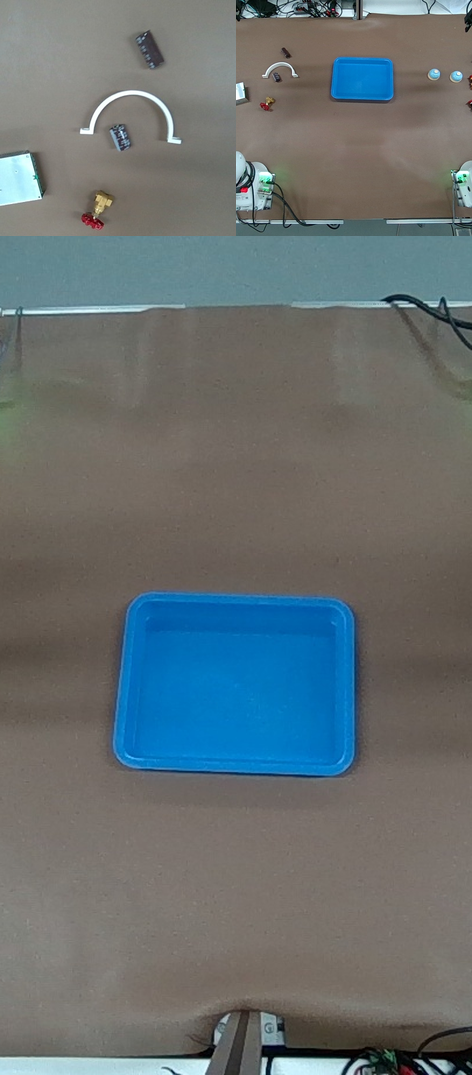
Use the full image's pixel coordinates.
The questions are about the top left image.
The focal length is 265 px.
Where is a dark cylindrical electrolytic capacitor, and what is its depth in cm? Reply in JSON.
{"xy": [150, 50], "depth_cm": 46.6}
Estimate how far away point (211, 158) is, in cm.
55.0
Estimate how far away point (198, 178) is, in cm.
56.2
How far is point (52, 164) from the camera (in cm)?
55.4
